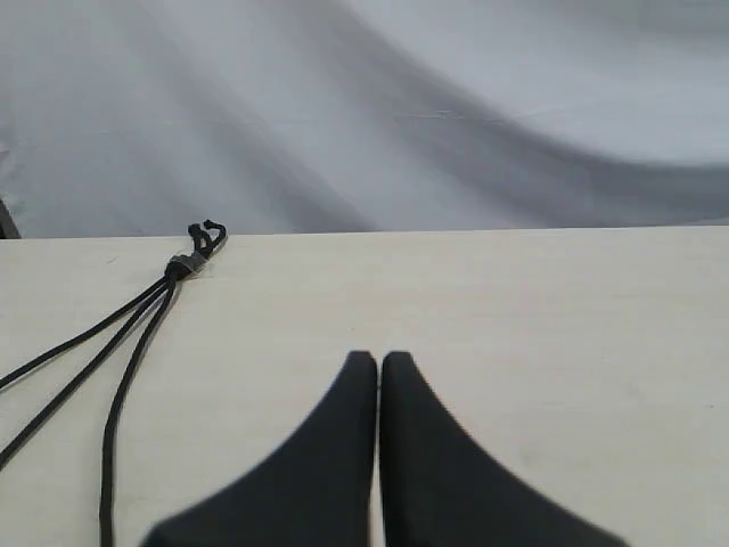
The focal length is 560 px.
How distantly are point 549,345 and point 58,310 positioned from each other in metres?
0.495

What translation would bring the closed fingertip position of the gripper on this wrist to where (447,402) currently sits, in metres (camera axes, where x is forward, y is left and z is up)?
(0.300, -0.061, -0.080)

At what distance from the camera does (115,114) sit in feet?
3.129

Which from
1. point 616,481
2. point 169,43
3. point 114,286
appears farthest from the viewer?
point 169,43

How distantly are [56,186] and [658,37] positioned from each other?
1.022m

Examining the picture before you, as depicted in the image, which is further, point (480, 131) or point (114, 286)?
point (480, 131)

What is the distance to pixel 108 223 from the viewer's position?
3.472 feet

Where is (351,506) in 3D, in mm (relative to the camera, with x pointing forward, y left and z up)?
(62, 1, -28)

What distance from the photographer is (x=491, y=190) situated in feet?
3.116

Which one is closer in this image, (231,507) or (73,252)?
(231,507)

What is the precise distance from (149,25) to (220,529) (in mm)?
957

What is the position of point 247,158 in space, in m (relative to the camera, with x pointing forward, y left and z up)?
(0.979, 0.201, 0.159)

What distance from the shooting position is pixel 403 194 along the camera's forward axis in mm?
975

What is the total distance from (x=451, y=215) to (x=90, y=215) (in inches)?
26.23

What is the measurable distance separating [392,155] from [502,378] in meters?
0.578

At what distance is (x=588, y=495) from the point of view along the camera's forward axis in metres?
0.338

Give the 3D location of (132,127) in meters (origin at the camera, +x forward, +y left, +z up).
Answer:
(0.965, 0.394, 0.210)

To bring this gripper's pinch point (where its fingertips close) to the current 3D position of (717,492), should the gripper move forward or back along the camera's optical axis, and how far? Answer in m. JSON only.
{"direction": "forward", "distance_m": 0.212}

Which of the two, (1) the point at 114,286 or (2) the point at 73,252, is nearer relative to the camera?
(1) the point at 114,286

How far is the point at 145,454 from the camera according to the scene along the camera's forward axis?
398 mm

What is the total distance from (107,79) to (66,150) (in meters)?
0.162

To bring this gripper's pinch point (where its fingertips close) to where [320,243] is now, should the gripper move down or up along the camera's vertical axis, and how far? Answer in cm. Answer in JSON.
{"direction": "up", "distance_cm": 4.2}

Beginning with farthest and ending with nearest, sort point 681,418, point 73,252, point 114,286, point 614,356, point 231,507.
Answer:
point 73,252, point 114,286, point 614,356, point 681,418, point 231,507

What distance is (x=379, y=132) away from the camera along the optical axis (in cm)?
93.8

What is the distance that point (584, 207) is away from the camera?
936mm

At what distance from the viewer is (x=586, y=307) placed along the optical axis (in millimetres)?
523

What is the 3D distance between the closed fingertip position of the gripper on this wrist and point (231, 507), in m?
0.062
